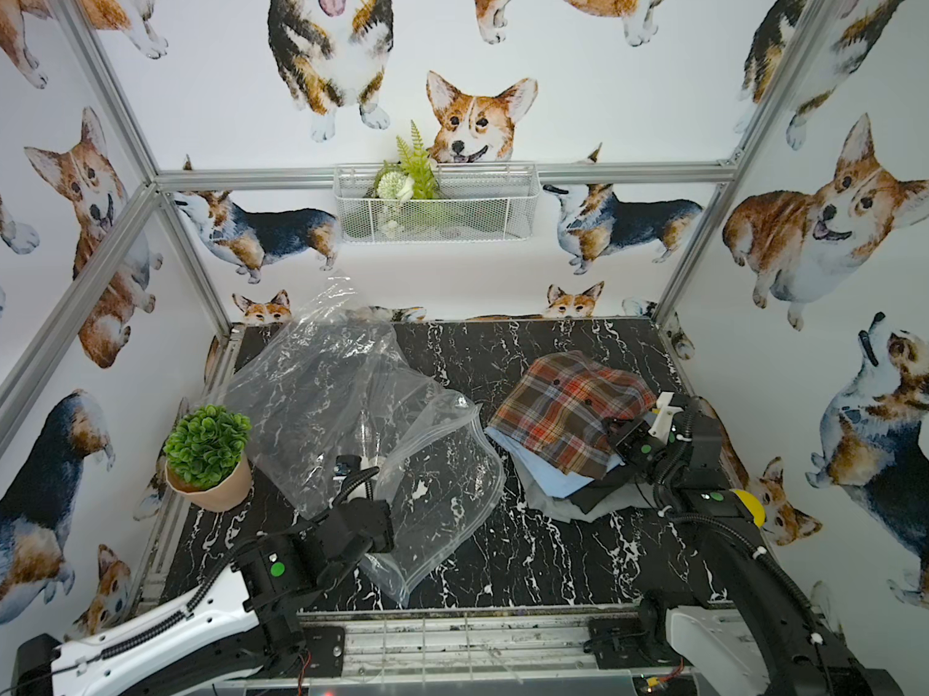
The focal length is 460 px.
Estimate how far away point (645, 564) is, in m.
0.846
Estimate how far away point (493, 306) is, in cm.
126.0
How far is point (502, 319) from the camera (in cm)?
129.0
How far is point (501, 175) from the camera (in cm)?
92.9
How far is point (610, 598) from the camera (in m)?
0.808
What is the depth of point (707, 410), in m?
1.103
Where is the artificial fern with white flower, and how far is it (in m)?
(413, 177), 0.833 m
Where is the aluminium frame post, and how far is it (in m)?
(796, 44), 0.785 m
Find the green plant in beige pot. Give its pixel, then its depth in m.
(208, 465), 0.825 m
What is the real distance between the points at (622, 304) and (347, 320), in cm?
75.9
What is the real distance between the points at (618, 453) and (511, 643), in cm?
36.3
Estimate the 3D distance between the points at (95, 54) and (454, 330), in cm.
89.0
